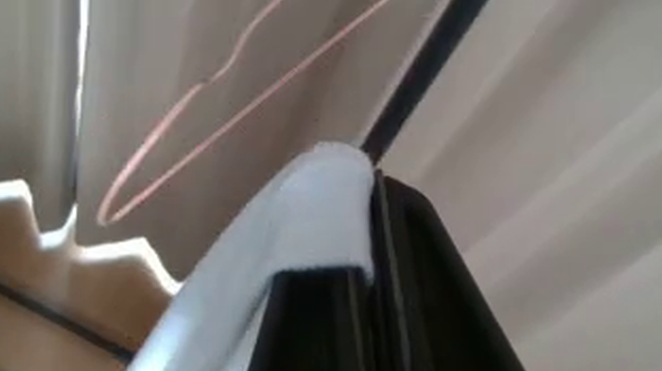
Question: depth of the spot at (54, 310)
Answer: 1299 mm

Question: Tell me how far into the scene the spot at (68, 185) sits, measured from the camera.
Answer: 1264 mm

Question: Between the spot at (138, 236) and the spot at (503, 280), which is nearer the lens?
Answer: The spot at (503, 280)

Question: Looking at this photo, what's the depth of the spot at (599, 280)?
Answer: 938 mm

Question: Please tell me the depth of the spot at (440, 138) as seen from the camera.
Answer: 908 mm

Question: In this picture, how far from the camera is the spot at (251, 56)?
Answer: 883 mm

